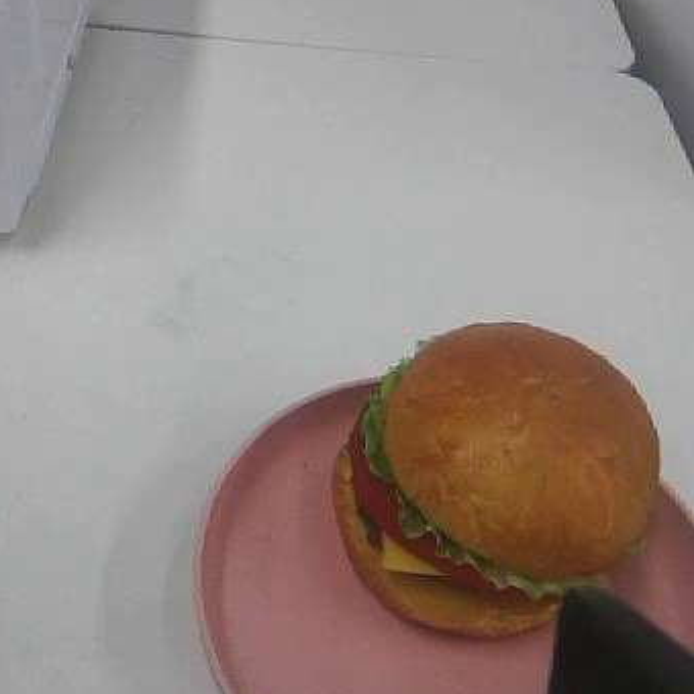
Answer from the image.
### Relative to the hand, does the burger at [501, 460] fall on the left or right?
right

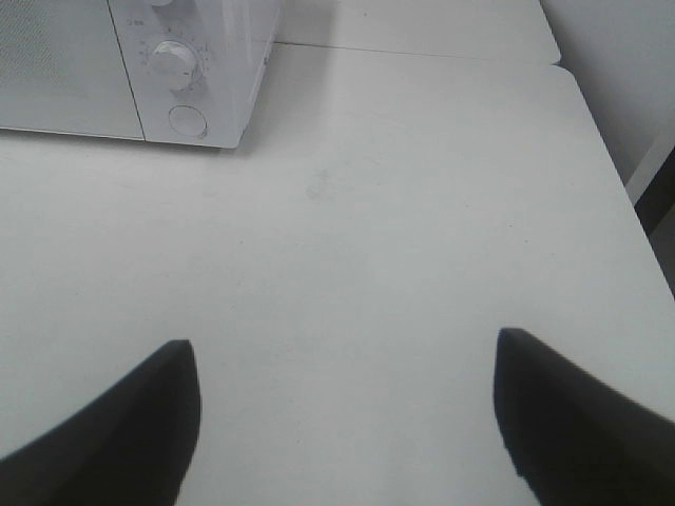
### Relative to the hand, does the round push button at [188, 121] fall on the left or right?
left

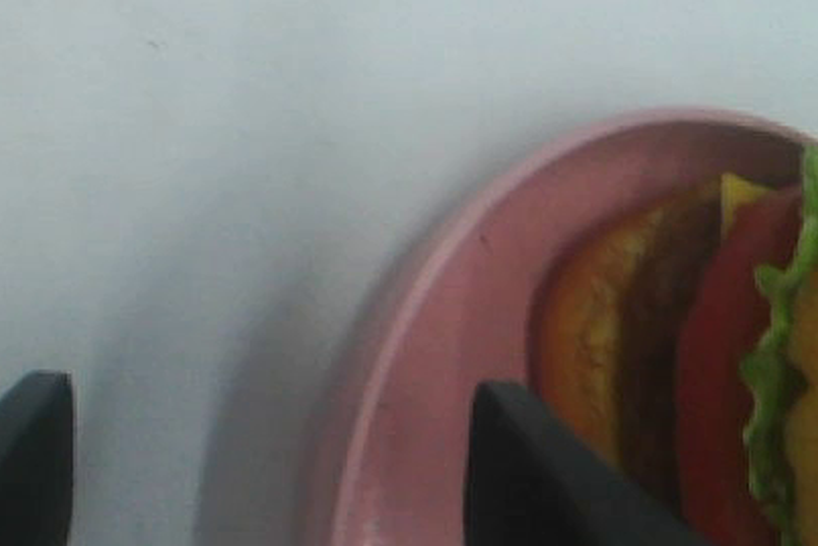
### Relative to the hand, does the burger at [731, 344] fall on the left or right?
right

